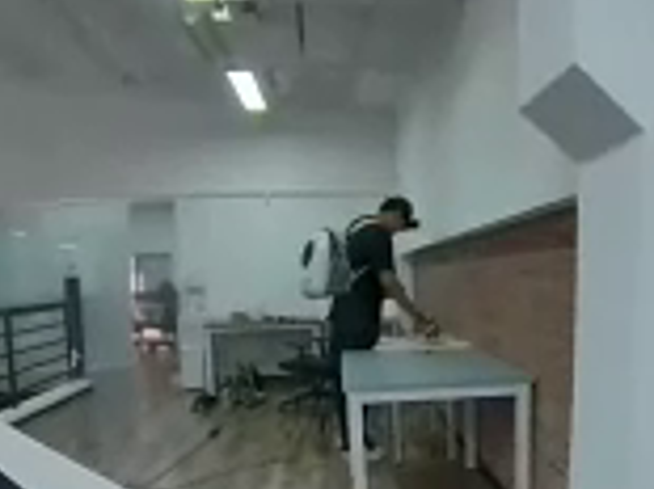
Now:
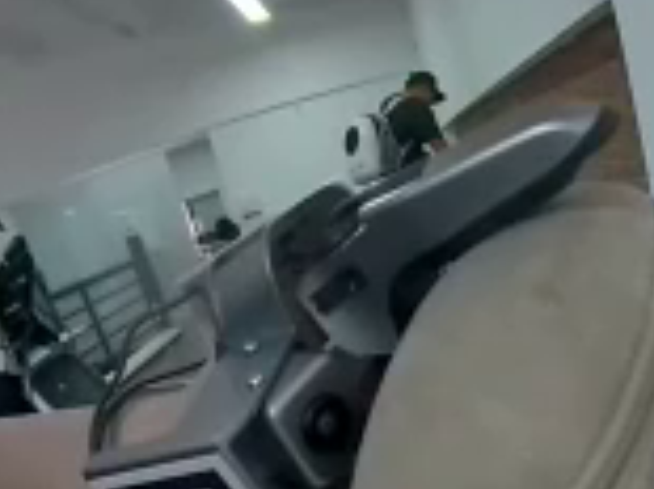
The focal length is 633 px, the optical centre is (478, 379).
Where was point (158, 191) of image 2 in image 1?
[110, 238]
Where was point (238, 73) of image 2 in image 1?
[221, 151]
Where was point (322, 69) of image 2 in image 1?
[301, 170]
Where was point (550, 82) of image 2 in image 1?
[505, 248]
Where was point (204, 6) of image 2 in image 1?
[207, 81]
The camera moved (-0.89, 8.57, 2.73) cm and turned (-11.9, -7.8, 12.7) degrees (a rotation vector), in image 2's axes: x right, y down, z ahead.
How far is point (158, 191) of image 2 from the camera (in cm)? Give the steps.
Match in image 1: (110, 238)
Lens distortion: too large to triangulate
Depth by eye ≈ 545.4 cm
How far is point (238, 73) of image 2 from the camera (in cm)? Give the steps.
Match in image 1: (221, 151)
Lens distortion: too large to triangulate
Depth by eye ≈ 544.9 cm
